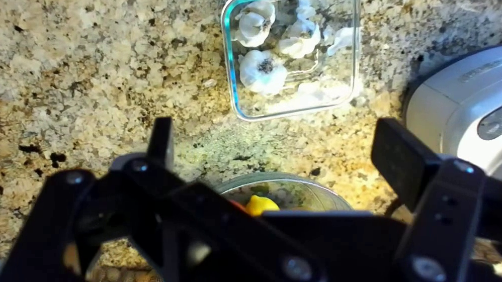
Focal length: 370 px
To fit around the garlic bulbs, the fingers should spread 6.3 centimetres.
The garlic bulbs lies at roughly 47.5 centimetres from the camera.
